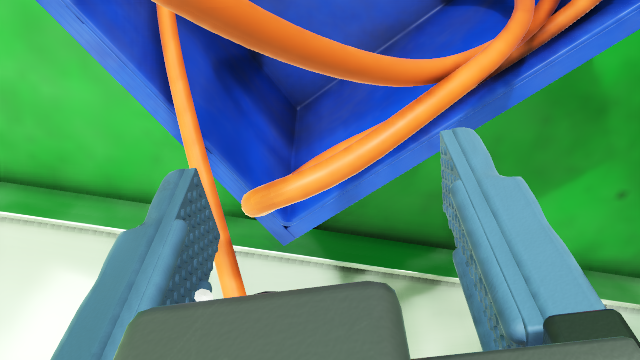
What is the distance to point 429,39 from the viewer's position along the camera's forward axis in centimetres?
46.3

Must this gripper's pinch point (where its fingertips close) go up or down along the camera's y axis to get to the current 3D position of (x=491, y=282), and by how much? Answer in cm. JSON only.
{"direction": "down", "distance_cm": 1.8}

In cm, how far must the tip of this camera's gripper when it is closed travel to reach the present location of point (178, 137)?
21.0

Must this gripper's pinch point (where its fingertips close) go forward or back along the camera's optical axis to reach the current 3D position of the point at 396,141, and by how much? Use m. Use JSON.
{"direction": "forward", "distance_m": 0.057}

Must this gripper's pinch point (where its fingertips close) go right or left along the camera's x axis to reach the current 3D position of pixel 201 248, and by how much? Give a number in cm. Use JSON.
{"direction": "left", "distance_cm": 3.6}

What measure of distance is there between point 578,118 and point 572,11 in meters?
0.30

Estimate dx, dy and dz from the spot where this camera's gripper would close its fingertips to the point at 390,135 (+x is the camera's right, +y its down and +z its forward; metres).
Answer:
(0.029, -0.021, 0.054)

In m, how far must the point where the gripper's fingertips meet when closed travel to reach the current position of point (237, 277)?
0.12

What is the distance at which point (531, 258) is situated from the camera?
0.10 m

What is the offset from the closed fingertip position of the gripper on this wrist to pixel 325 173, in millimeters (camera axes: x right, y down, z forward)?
(1, -5, 48)

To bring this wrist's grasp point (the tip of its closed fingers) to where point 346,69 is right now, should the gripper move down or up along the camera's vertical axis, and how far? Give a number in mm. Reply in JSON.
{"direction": "up", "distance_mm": 41}

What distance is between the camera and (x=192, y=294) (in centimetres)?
13.6

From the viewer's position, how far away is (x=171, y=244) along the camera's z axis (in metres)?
0.12

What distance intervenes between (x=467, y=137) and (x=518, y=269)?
5.3 cm

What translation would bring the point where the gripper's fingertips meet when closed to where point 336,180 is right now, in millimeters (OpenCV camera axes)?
(6, -2, 50)

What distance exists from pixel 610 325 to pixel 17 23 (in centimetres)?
59.7

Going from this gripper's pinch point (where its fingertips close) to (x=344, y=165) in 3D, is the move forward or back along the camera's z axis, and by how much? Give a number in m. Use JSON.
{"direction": "forward", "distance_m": 0.049}

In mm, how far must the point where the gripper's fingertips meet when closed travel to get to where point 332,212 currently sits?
217

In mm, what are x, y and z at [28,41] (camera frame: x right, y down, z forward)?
(-308, -146, 528)

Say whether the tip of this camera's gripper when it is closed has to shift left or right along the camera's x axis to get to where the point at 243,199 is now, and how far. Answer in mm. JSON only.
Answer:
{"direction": "left", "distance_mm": 35}
